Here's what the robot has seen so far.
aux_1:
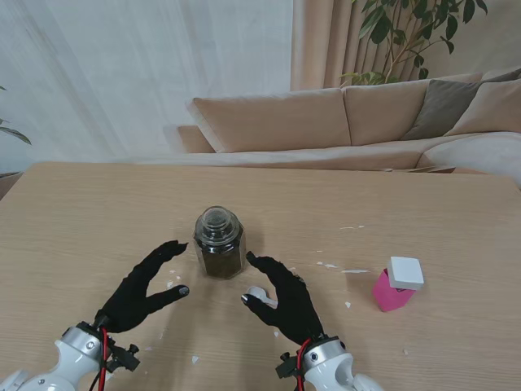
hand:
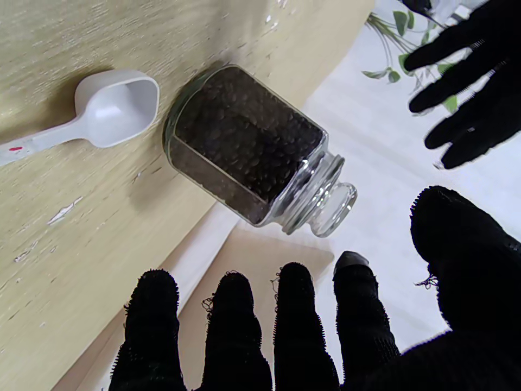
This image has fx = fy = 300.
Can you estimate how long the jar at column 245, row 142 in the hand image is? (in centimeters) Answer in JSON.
{"value_cm": 18.3}
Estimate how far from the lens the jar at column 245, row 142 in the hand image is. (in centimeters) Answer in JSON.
{"value_cm": 24.5}
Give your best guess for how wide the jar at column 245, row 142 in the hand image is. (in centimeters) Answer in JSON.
{"value_cm": 11.1}
